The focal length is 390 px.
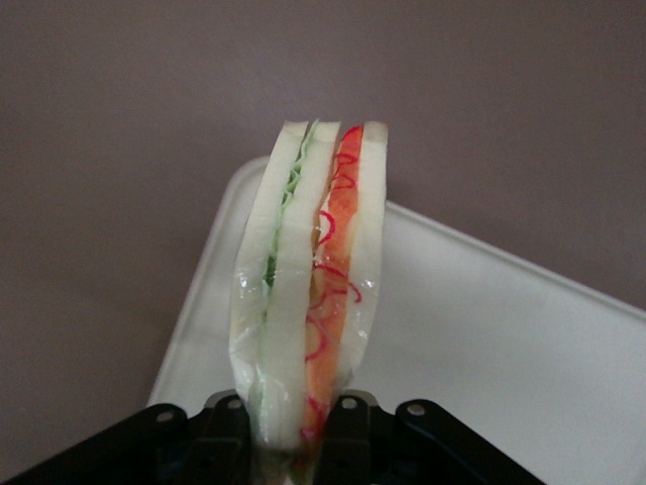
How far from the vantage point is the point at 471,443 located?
3.90 inches

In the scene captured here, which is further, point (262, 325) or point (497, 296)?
point (497, 296)

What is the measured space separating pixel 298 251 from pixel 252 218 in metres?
0.02

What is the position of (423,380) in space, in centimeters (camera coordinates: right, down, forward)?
(7.1, 9.6, 28.4)

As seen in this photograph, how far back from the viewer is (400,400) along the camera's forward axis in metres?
0.29

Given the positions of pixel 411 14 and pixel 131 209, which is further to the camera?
pixel 131 209

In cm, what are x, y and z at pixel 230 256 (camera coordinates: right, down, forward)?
(-6.6, 0.6, 27.1)

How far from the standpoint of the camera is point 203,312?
0.914 feet

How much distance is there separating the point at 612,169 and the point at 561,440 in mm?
197

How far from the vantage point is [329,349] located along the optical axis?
12.4cm

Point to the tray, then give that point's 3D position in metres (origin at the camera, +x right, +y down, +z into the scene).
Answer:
(485, 323), at (0.113, 0.054, 0.276)

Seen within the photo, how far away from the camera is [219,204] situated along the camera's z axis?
0.882 feet

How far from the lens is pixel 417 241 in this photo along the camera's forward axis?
0.880 feet

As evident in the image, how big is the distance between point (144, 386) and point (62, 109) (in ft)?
0.67

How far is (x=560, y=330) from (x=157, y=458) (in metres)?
0.27

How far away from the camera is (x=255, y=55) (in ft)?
0.83

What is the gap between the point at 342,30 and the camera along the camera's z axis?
249 millimetres
